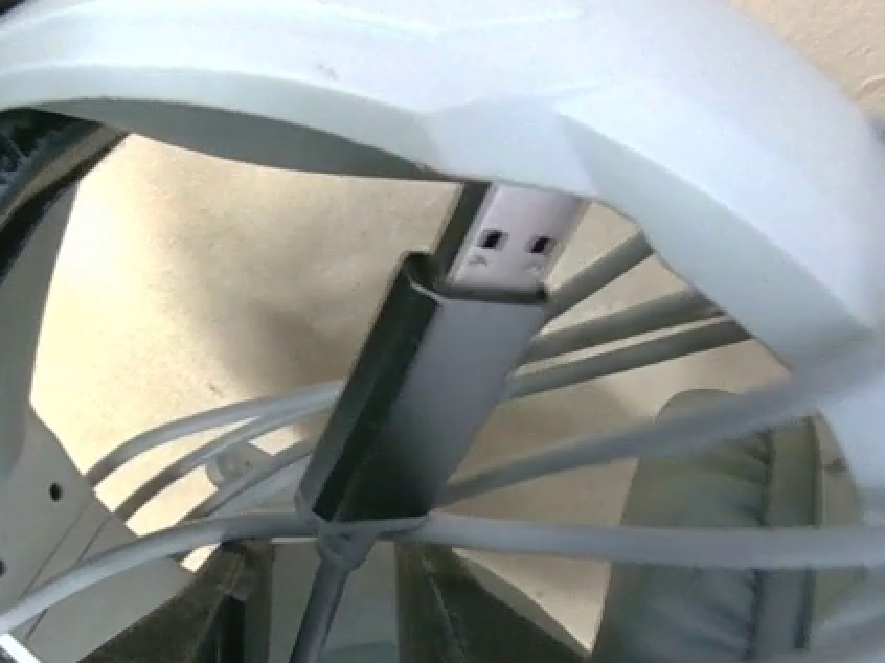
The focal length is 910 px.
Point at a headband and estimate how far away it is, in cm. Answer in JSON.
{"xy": [486, 49], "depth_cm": 7.8}
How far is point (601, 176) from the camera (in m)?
0.080
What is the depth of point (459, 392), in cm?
10.2
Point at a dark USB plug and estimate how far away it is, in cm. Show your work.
Pixel: (440, 373)
Endpoints: (375, 322), (506, 387)
Size in the image = sqrt((506 - 375)^2 + (387 - 322)^2) = 146 px
True size: about 1.7 cm
Depth = focal length * true size / size in the image = 910 * 1.7 / 146 = 10.6 cm
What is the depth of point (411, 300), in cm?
9.4
